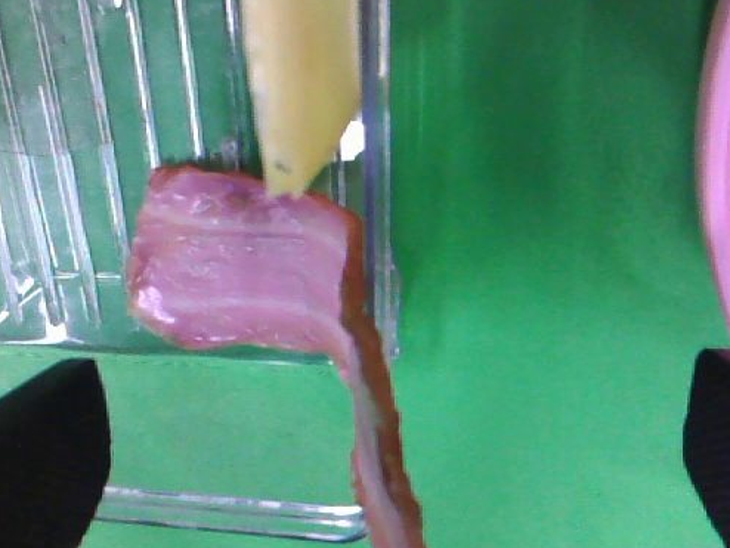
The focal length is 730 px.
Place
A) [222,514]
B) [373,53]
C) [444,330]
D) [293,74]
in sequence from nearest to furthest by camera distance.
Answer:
[293,74]
[373,53]
[444,330]
[222,514]

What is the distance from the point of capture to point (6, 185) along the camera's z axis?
182mm

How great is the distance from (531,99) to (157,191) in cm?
8.8

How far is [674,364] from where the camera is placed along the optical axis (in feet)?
0.59

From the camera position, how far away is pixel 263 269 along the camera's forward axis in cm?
17.4

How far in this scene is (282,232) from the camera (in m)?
0.17

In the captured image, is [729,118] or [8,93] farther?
[8,93]

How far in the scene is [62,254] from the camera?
0.622 feet

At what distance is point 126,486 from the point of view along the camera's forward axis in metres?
0.23

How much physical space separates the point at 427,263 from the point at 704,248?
0.207 ft

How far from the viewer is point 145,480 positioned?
0.22 m

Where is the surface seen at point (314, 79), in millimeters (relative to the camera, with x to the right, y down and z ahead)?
(-6, -23, 83)

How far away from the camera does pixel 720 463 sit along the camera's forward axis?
0.366ft

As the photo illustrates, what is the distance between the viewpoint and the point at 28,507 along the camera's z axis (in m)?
0.10

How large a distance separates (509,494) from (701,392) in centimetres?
9.9

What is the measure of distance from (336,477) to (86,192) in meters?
0.10

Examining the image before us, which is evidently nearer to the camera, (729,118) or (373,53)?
(729,118)

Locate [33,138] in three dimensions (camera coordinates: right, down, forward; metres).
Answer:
(-0.078, -0.032, 0.175)

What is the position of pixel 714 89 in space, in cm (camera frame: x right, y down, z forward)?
(5.7, -3.0, 11.6)

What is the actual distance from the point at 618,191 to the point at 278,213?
7.6cm

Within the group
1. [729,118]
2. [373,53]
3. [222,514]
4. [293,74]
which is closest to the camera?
[293,74]

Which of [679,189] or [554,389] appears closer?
[679,189]

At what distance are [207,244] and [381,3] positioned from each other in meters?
0.07
